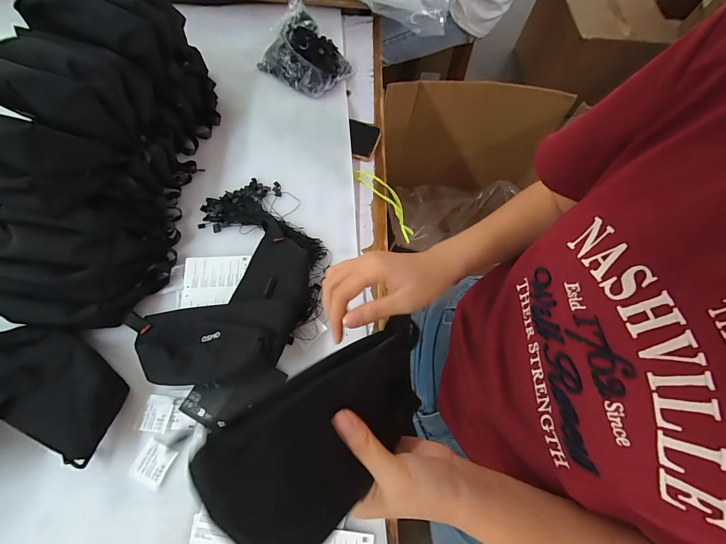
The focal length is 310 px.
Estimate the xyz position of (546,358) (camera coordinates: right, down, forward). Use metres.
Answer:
(0.154, 0.073, 0.258)

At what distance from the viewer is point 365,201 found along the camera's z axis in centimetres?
50.9

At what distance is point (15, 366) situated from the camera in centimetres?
33.5

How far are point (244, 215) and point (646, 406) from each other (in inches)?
19.13

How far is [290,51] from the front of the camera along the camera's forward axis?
55.0 cm

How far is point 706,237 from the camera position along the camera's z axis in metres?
0.17

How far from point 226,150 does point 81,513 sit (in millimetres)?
509

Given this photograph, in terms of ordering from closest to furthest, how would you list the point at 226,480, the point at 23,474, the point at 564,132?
the point at 226,480 → the point at 564,132 → the point at 23,474

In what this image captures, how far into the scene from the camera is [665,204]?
19.1 centimetres

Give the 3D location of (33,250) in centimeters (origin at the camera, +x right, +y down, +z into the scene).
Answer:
(-40.5, -2.6, 37.7)

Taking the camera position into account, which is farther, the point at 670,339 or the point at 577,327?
the point at 577,327

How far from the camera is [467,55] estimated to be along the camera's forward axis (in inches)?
45.35

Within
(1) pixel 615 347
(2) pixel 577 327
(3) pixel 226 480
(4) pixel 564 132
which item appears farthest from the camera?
(4) pixel 564 132

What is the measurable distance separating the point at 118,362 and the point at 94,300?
83mm

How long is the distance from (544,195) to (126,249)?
0.52 m

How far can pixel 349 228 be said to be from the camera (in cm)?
48.1

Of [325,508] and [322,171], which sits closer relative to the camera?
[325,508]

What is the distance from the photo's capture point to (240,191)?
499 millimetres

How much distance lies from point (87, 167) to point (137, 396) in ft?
0.92

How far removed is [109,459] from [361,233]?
420mm

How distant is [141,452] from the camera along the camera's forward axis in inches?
13.92

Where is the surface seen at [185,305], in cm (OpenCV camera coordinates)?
(-24.4, 4.6, 42.3)
